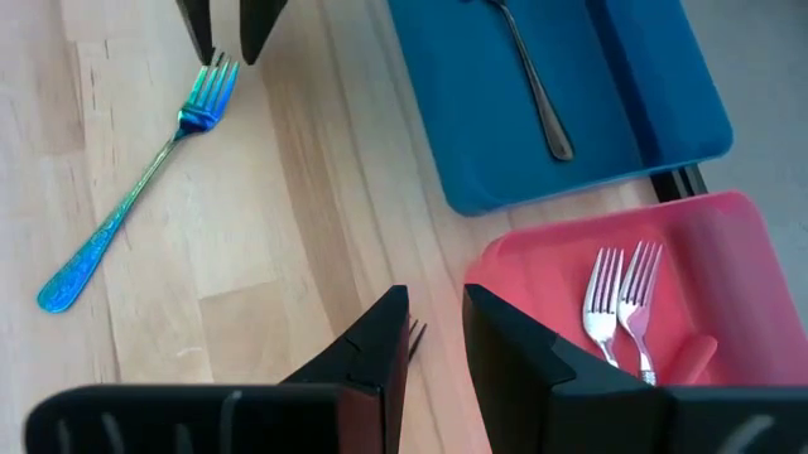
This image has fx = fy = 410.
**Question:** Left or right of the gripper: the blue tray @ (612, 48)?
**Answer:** For the blue tray @ (612, 48), it's right.

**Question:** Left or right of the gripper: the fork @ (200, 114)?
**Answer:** For the fork @ (200, 114), it's left.

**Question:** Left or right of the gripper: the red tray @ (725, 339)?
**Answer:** For the red tray @ (725, 339), it's right.

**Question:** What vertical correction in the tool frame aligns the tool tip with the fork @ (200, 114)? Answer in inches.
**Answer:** The gripper's vertical error to the fork @ (200, 114), expressed in its own frame, is 1.3 in up.

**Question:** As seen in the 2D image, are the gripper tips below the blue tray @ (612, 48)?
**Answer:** Yes.

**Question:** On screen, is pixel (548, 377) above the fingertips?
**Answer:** No.

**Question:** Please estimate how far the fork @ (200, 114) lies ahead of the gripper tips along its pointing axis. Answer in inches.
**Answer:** 6.6 in or so.

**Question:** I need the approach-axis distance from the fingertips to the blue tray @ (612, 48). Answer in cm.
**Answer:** Something like 26.1 cm.

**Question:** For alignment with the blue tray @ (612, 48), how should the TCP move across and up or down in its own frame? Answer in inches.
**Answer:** Move the gripper 6.2 in right and 3.1 in up.

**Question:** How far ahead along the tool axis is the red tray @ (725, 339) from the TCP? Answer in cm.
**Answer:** Close to 14.2 cm.

